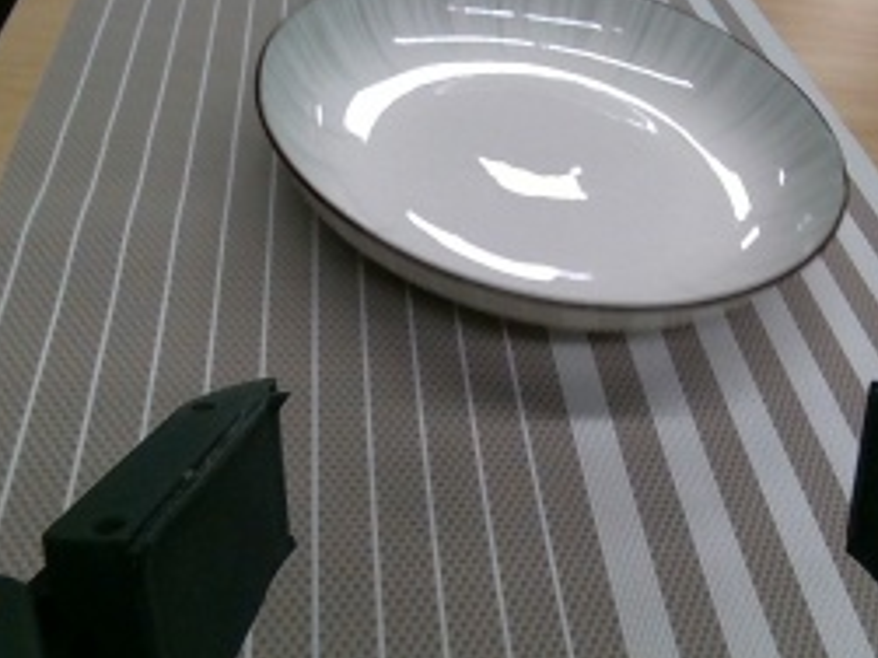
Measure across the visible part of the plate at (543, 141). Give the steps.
Physical size: about 16.8 cm
Edge pixels: (260, 77), (837, 221)
Apparent size = sqrt((837 - 260)^2 + (221 - 77)^2) = 595 px
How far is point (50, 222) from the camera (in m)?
0.21
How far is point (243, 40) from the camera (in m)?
0.28
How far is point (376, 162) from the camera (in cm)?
23.9
